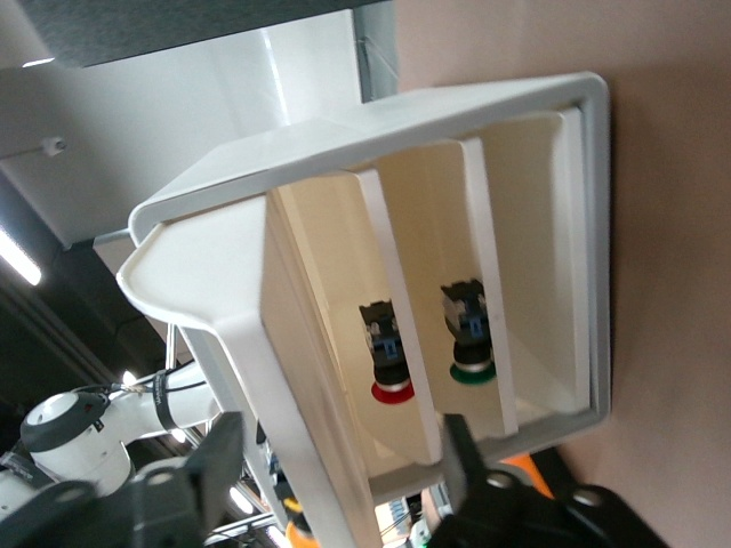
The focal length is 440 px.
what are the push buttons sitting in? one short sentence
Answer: They're in separate compartments of a light plastic bin or rack.
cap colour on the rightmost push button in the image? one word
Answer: Green
I want to know how far the spot at pixel x=459, y=348 is from the camera. [inches]
Answer: 13.7 in
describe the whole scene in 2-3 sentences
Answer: A white plastic unit with dividers fills the middle of the view, with a push button in each of two compartments and the rightmost one empty. Dark gripper fingers show along the bottom edge. A white and grey robot arm and some bright lights are visible in the background on the left.
checking depth order, the red-capped button seen at x=388, y=360 or the spot at pixel x=232, y=268 nearer the camera?
Answer: the spot at pixel x=232, y=268
The spot at pixel x=640, y=120 from the red-capped button seen at x=388, y=360, distance? [inches]
Answer: 8.9 in
